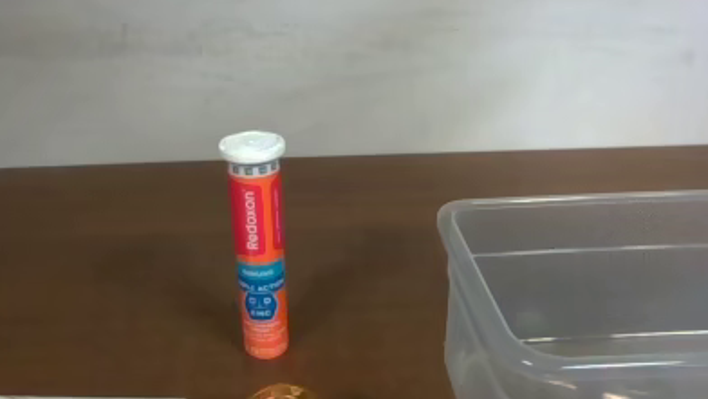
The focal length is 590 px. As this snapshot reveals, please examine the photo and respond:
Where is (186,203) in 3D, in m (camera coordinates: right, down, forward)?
(-0.153, 0.003, 0.530)

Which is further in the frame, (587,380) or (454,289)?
(454,289)

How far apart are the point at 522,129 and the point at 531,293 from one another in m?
0.33

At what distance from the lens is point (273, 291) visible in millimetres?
328

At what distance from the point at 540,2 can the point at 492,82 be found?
0.280 ft

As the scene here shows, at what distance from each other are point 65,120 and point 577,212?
49.6 centimetres

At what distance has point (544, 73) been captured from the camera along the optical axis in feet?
2.02

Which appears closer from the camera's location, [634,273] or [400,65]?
[634,273]

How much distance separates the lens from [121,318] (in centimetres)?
37.9

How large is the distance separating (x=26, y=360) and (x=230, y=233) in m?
0.19

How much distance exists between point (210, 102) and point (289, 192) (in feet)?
0.43

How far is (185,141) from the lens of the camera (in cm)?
60.7

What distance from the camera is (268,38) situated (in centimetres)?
57.3

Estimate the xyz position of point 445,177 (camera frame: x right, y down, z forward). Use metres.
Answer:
(0.088, -0.021, 0.585)

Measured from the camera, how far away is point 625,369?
210mm

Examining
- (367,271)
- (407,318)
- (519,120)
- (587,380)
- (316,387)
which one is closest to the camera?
(587,380)

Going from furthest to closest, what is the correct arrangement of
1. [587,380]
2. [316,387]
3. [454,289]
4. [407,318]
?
[407,318], [316,387], [454,289], [587,380]

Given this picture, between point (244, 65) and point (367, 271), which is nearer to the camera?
point (367, 271)

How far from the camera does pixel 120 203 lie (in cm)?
52.7

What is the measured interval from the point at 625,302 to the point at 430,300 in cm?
12.1

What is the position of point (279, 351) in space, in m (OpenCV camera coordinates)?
(-0.046, 0.092, 0.350)

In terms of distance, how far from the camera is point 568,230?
330 millimetres

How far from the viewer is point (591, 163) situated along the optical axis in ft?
2.05
